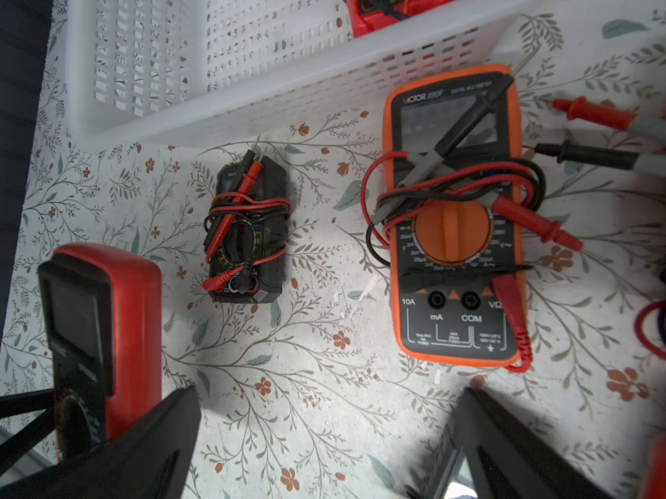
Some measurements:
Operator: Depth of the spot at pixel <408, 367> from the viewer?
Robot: I'd say 220 mm.
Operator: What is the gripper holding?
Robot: Nothing
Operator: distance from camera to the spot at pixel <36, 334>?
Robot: Roughly 405 mm.
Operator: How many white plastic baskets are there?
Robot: One
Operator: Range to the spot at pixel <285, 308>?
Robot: Close to 263 mm.
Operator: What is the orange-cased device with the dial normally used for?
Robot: It is used to measure electrical values such as voltage, current and resistance.
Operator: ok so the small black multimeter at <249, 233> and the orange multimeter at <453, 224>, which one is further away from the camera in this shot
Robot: The small black multimeter, I'd say.
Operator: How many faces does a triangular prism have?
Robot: Five faces
